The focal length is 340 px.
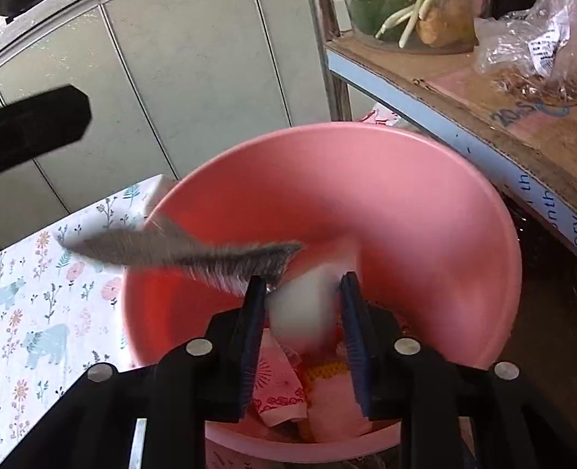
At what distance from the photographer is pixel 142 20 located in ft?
2.20

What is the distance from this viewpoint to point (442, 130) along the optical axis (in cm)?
26.6

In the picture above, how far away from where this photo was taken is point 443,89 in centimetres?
25.5

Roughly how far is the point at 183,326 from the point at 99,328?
2.75 inches

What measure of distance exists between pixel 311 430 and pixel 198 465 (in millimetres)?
217

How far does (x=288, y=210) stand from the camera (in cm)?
28.5

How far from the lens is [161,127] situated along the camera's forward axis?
34.94 inches

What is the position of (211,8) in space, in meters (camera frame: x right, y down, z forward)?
(-0.208, -0.578, 0.709)

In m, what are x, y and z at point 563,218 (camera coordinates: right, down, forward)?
(0.187, -0.005, 0.173)

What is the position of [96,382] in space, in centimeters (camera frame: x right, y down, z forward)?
(-4.7, 3.8, 6.7)

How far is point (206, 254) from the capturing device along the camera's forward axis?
132 mm

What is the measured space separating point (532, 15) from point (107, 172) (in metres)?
1.06

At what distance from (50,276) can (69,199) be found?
0.82 m

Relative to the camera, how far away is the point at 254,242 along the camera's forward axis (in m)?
0.28

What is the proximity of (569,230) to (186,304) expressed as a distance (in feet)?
0.90

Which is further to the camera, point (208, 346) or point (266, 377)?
point (266, 377)

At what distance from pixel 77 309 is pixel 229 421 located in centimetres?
22.4

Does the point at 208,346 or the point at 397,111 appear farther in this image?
the point at 397,111

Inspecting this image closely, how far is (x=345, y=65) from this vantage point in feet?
1.30

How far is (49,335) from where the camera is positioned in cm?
21.8

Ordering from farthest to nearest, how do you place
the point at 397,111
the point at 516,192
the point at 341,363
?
the point at 397,111, the point at 341,363, the point at 516,192

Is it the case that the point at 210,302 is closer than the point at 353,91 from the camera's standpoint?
Yes

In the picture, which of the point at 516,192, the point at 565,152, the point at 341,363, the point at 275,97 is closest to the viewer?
the point at 565,152
